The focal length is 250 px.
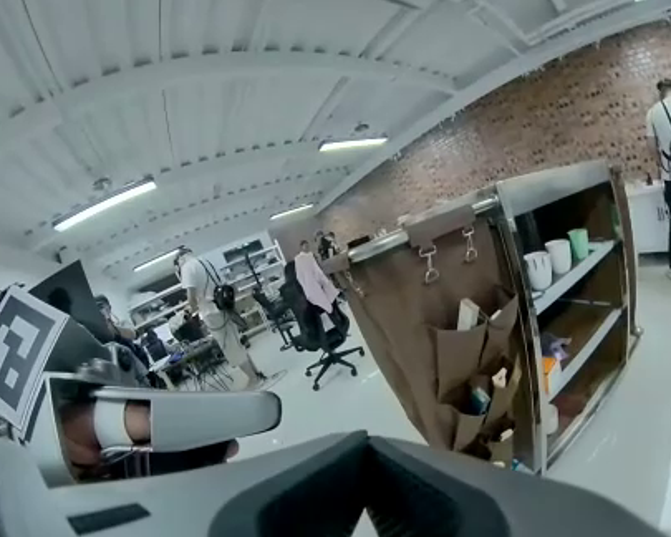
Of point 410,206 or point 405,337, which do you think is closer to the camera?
point 405,337

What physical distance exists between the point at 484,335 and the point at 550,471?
30.60 inches

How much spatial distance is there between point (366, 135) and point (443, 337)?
380.9cm

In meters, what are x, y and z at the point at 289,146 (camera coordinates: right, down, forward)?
(-0.733, -1.896, 3.783)

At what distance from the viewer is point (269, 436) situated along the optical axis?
167.5 centimetres

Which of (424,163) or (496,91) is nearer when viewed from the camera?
(496,91)

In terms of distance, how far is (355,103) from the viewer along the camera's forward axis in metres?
3.181

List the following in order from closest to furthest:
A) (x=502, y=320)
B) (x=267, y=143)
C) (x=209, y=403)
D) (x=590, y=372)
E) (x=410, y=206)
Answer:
(x=209, y=403) < (x=502, y=320) < (x=590, y=372) < (x=267, y=143) < (x=410, y=206)

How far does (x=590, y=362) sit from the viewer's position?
76.3cm

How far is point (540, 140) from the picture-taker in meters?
2.336

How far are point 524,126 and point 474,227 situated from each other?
3369 mm

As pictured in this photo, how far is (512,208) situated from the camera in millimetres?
446

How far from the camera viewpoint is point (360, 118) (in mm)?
3632

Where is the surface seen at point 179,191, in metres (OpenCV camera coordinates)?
(-2.457, -1.265, 3.679)

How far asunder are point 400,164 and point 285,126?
234.5 centimetres

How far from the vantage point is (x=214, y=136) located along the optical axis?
9.224 ft

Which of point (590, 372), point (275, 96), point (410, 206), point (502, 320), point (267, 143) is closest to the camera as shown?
point (502, 320)

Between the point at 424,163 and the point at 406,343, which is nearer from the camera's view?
the point at 406,343

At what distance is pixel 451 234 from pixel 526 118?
3445 mm

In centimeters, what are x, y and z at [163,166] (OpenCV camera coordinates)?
(-218.5, -134.1, 285.2)

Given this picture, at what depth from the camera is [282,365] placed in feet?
9.761

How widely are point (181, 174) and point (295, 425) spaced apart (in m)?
3.362

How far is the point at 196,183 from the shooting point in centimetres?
368.3
